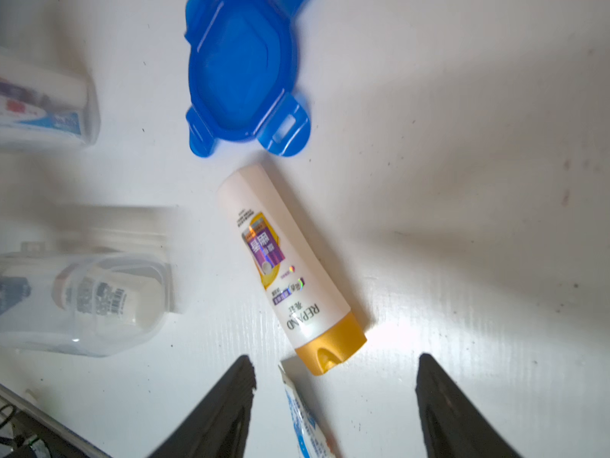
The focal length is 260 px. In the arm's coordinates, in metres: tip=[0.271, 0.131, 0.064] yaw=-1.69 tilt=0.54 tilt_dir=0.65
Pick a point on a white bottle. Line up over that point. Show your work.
White bottle: pixel (313, 312)
Going straight down, the gripper lands at: (371, 308)
Error right in the picture ~ -0.026 m
Error up in the picture ~ 0.002 m
Picture right, in the arm's axes = (cos(yaw), sin(yaw)) = (cos(-1.69), sin(-1.69)) = (-0.119, -0.993)
Picture up, in the arm's axes = (-sin(yaw), cos(yaw)) = (0.993, -0.119)
Move = error right * picture right + error up * picture up = -0.026 * (-0.119, -0.993) + 0.002 * (0.993, -0.119) = (0.005, 0.026) m
New position = tip + move = (0.271, 0.131) + (0.005, 0.026) = (0.276, 0.157) m
Length of the move = sqrt(0.005**2 + 0.026**2) = 0.026 m
Lined up before moving (within 0.02 m)? 0.026 >= 0.02, so no
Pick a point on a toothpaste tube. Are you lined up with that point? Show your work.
Toothpaste tube: pixel (310, 436)
Going straight down, the gripper lands at: (371, 308)
Error right in the picture ~ -0.038 m
Error up in the picture ~ -0.085 m
Picture right, in the arm's axes = (cos(yaw), sin(yaw)) = (cos(-1.69), sin(-1.69)) = (-0.119, -0.993)
Picture up, in the arm's axes = (-sin(yaw), cos(yaw)) = (0.993, -0.119)
Move = error right * picture right + error up * picture up = -0.038 * (-0.119, -0.993) + (-0.085) * (0.993, -0.119) = (-0.080, 0.048) m
New position = tip + move = (0.271, 0.131) + (-0.080, 0.048) = (0.191, 0.179) m
Length of the move = sqrt((-0.080)**2 + 0.048**2) = 0.093 m
Lined up (within 0.02 m)? 0.093 >= 0.02, so no
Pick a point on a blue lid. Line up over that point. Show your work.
Blue lid: pixel (239, 35)
Going straight down, the gripper lands at: (371, 308)
Error right in the picture ~ -0.083 m
Error up in the picture ~ 0.152 m
Picture right, in the arm's axes = (cos(yaw), sin(yaw)) = (cos(-1.69), sin(-1.69)) = (-0.119, -0.993)
Picture up, in the arm's axes = (-sin(yaw), cos(yaw)) = (0.993, -0.119)
Move = error right * picture right + error up * picture up = -0.083 * (-0.119, -0.993) + 0.152 * (0.993, -0.119) = (0.161, 0.064) m
New position = tip + move = (0.271, 0.131) + (0.161, 0.064) = (0.432, 0.195) m
Length of the move = sqrt(0.161**2 + 0.064**2) = 0.173 m
Lined up before moving (within 0.02 m)? 0.173 >= 0.02, so no
